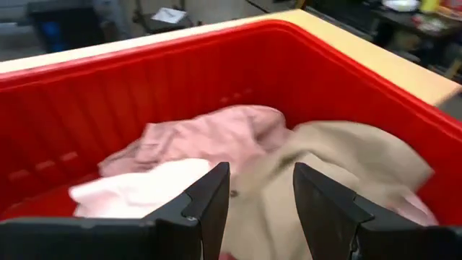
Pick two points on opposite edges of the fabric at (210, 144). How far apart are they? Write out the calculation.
Actual size ≈ 34.0 cm
Edges: (99, 168), (287, 128)
Size in the image = √((287 − 99)² + (168 − 128)²) = 192 px
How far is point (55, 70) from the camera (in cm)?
27.6
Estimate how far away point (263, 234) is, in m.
0.270
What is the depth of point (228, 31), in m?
0.393
